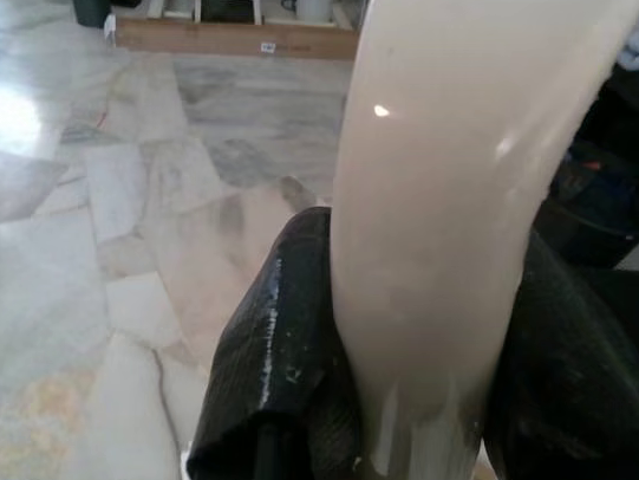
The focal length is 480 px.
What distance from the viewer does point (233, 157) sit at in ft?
4.07

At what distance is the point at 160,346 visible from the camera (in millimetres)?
859

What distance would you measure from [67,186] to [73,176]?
0.03 metres

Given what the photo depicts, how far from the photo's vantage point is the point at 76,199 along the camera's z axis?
108.2 centimetres

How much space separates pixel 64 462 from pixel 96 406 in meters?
0.09

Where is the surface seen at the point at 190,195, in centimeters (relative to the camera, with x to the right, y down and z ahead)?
(-29.9, -10.4, 112.5)

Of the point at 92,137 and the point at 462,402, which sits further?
the point at 92,137

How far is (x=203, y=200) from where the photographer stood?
3.676ft

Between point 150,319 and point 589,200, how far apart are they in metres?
0.85

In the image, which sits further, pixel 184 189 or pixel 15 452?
pixel 184 189

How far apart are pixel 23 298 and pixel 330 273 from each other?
1.01 metres

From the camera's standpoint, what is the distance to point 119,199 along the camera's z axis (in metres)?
1.10

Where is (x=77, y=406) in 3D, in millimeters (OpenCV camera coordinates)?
(-385, 264, 780)

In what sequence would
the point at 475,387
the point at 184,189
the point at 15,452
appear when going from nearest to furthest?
the point at 475,387
the point at 15,452
the point at 184,189

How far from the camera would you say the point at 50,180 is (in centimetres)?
111.7

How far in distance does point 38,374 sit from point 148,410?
19.9 centimetres

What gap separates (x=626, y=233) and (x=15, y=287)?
1111mm

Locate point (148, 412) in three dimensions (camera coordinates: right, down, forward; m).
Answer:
(-0.274, 0.275, 0.783)

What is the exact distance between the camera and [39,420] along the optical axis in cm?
76.1

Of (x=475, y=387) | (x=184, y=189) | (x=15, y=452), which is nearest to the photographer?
(x=475, y=387)

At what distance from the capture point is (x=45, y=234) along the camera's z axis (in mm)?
1002

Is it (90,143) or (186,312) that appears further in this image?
(90,143)

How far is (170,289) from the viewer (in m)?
0.94
